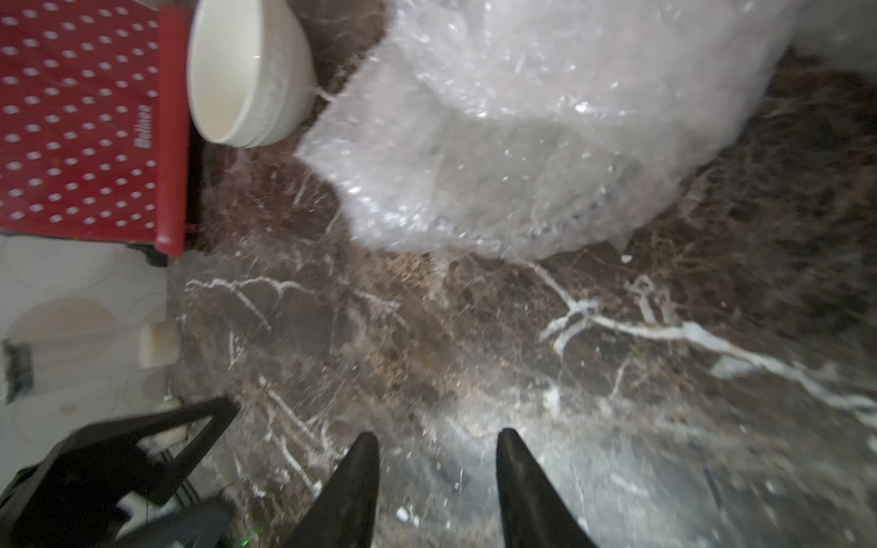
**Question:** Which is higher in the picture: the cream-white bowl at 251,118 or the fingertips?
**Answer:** the cream-white bowl at 251,118

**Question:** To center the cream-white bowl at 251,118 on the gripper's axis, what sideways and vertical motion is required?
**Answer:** left by 13.2 centimetres and up by 8.2 centimetres

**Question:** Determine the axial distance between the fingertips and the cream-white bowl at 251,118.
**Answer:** 17.3 centimetres

